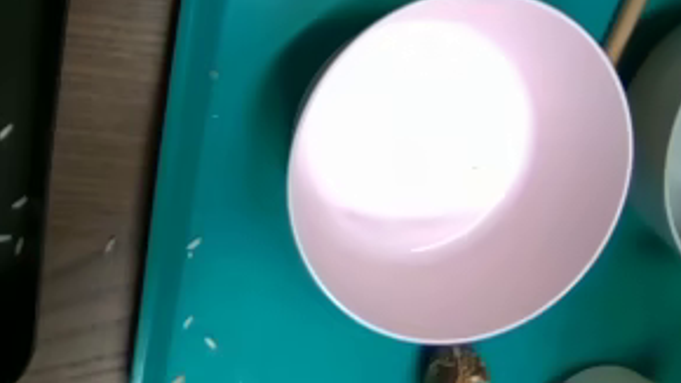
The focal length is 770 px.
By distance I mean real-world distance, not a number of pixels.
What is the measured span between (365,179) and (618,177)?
3.47 inches

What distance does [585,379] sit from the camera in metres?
0.347

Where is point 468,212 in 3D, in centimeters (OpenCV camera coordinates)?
(4.9, 0.8, 30.9)

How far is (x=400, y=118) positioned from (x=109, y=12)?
0.370 feet

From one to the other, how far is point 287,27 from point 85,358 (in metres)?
0.149

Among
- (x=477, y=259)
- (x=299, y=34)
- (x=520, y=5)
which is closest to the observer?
(x=520, y=5)

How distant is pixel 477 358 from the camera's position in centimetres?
32.6

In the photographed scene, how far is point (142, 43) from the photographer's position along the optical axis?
263 mm

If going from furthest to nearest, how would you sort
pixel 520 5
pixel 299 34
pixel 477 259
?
pixel 477 259, pixel 299 34, pixel 520 5

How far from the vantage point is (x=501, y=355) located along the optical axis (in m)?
0.341

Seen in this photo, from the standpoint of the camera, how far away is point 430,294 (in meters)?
0.292

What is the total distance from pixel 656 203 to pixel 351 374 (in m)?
0.134

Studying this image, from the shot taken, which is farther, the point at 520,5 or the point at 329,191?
the point at 329,191

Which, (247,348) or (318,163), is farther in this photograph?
(247,348)

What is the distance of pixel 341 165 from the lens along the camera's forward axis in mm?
287

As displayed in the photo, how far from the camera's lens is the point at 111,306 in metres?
0.288

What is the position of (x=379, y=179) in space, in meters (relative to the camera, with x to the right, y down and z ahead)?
(0.014, -0.005, 0.294)

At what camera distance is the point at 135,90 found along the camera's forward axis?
267mm

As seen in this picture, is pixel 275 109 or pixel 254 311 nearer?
pixel 275 109

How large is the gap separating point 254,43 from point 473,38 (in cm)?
7.8

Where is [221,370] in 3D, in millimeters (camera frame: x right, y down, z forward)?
(-48, 71, 306)

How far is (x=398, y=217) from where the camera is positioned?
301 mm

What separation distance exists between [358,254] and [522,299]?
0.060 meters
